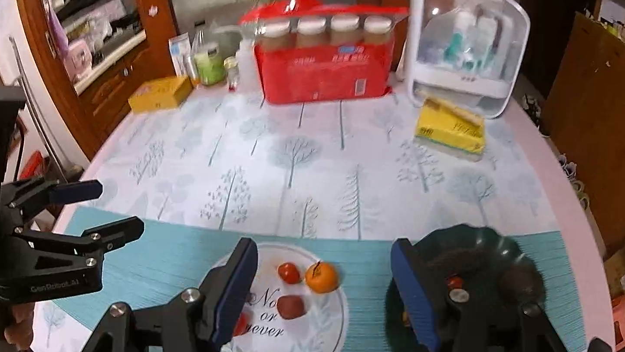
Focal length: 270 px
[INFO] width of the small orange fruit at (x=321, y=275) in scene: 3.7 cm
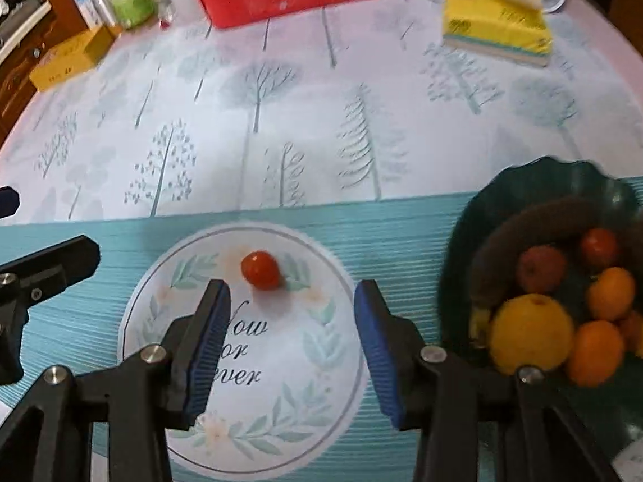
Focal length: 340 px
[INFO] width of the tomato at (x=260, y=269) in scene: 2.5 cm
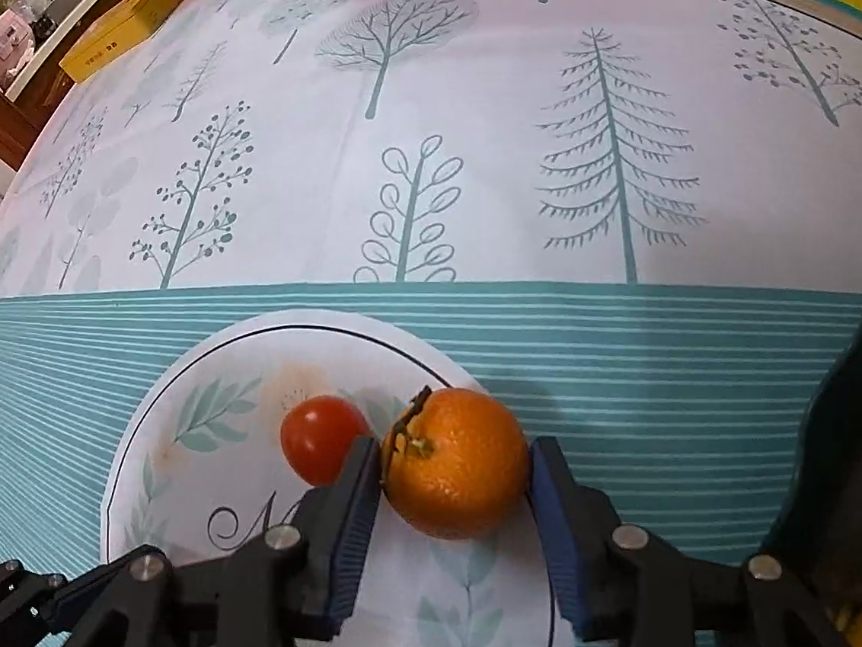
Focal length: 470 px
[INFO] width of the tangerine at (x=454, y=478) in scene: 3.4 cm
